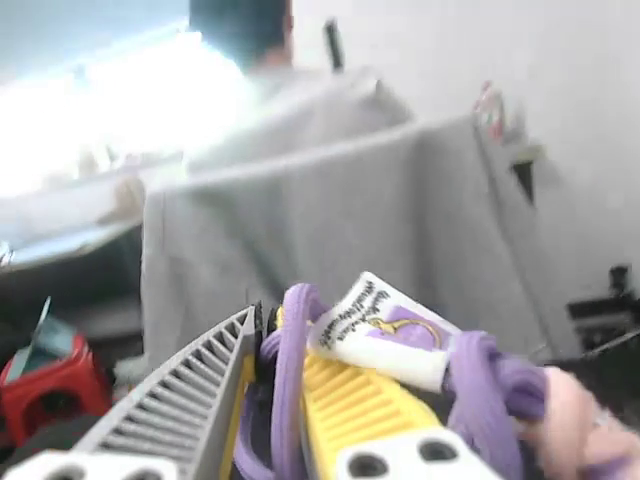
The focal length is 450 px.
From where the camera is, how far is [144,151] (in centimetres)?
233.4

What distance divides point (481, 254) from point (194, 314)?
38.6cm

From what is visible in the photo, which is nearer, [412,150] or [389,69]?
[412,150]

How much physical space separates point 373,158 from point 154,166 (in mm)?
2000

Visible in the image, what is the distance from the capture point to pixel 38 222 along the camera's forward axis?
243.5cm

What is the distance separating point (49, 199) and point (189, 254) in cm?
216.7

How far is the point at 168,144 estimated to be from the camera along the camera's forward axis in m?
2.319

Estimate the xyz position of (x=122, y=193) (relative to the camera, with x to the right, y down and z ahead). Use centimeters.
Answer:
(-96.6, -22.1, 237.9)

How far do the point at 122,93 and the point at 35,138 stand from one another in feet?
1.726

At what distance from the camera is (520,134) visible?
1.654 metres

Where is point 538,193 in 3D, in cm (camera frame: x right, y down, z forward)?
(84.7, -15.4, 165.8)

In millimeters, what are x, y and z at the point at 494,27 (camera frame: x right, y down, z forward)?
(665, -737, 1606)

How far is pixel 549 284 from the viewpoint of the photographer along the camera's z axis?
0.544 m

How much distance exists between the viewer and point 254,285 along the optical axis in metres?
0.612

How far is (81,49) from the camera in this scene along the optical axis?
2.203 meters

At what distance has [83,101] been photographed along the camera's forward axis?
2.295 meters

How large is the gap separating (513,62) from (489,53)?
0.094 metres

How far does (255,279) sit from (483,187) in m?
0.315

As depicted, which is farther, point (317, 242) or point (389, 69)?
point (389, 69)

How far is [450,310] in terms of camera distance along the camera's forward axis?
1.878 ft

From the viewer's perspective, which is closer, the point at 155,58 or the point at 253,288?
the point at 253,288

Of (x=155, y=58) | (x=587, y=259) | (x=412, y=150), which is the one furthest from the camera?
(x=155, y=58)

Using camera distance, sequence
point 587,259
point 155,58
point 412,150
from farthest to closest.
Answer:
point 155,58
point 587,259
point 412,150
